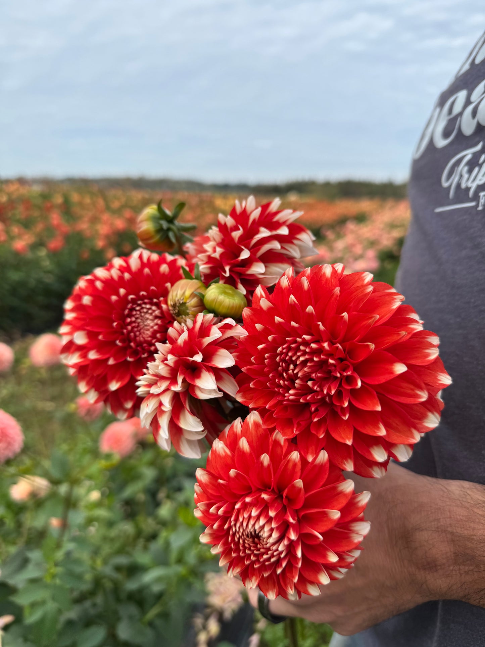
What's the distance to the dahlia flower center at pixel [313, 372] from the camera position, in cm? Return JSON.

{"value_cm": 27.6}

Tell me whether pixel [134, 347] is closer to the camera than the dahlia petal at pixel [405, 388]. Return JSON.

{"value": false}

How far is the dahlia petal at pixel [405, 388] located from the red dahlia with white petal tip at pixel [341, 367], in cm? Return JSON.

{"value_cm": 3.2}

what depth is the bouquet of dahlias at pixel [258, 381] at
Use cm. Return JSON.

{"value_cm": 28.6}

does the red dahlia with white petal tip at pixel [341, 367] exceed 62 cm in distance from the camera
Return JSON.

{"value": false}

